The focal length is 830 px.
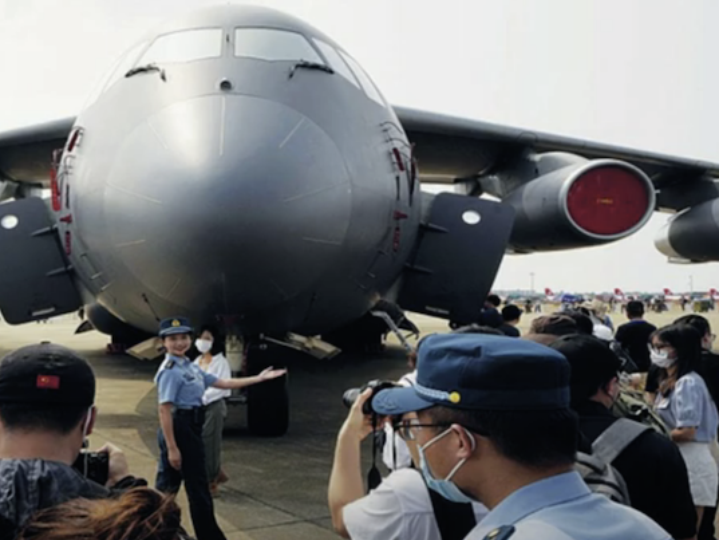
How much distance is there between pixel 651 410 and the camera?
3.22m

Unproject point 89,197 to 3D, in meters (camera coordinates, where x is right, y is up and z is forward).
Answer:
(-1.90, 0.51, 5.77)

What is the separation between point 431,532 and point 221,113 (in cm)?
404

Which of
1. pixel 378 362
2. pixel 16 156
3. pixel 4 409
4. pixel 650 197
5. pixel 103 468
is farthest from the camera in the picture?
pixel 378 362

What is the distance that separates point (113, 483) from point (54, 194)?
15.6 feet

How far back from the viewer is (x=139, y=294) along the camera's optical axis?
5776 mm

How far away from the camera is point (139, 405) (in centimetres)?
913

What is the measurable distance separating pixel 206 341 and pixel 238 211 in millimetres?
1087

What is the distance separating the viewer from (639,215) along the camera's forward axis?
8.23 m

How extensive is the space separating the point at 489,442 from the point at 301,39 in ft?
19.1

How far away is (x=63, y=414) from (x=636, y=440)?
1642 mm

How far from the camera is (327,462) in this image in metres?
6.23

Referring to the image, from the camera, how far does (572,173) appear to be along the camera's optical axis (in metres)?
8.50

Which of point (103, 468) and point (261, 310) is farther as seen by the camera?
point (261, 310)

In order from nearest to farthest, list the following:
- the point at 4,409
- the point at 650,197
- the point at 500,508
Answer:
the point at 500,508 → the point at 4,409 → the point at 650,197

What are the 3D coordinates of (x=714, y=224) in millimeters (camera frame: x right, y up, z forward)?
(4300, 552, 10392)

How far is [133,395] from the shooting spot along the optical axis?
9.96 meters

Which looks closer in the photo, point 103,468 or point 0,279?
point 103,468

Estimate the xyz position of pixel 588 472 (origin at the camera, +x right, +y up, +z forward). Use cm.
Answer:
(56, -50, 209)

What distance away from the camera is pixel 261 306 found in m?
5.63

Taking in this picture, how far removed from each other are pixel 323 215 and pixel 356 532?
3539 millimetres

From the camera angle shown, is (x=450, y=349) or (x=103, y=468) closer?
(x=450, y=349)

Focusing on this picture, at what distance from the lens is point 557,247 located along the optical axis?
917cm
